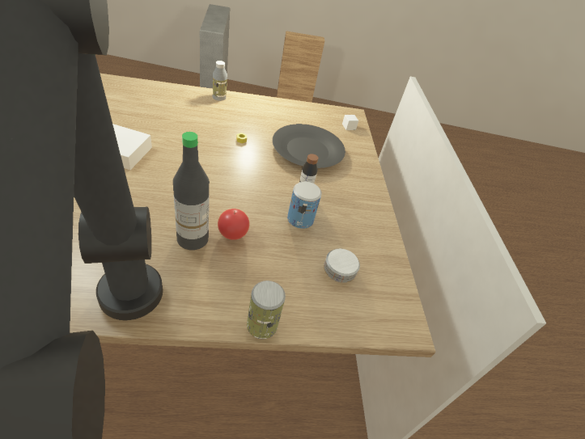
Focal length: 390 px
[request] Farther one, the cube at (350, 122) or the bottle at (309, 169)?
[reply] The cube.
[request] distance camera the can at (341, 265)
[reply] About 0.946 m.
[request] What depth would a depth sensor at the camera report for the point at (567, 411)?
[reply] About 1.802 m.
